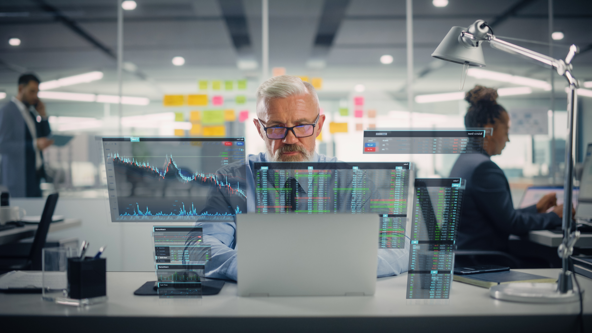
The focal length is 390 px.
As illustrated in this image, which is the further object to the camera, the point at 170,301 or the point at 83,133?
the point at 83,133

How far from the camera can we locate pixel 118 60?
360cm

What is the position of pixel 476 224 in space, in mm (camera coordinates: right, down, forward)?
(1003, 323, 2156)

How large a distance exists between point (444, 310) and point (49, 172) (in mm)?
3797

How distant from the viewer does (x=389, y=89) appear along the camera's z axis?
3600mm

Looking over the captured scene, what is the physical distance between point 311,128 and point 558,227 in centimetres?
177

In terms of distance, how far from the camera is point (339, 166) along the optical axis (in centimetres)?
111

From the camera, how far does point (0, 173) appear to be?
11.8 ft

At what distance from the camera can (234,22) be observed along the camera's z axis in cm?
363

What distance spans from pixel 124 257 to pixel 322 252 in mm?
3084

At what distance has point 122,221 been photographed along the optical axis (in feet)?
3.97

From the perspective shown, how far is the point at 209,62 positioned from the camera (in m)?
3.62

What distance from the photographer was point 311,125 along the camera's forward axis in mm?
1623

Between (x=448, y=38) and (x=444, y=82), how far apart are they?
2.60 meters

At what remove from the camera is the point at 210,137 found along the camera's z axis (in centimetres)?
117

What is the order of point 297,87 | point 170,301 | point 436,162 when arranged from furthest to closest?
point 436,162 > point 297,87 > point 170,301

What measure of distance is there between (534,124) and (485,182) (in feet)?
6.75

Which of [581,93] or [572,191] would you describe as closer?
[572,191]

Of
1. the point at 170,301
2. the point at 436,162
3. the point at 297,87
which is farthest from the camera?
the point at 436,162

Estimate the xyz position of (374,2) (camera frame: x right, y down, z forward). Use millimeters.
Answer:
(722, -1518, 3588)

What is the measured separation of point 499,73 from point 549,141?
0.78m

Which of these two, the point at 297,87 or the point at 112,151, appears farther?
the point at 297,87

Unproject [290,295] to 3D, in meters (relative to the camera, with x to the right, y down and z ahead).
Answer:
(-0.02, 0.35, 1.06)
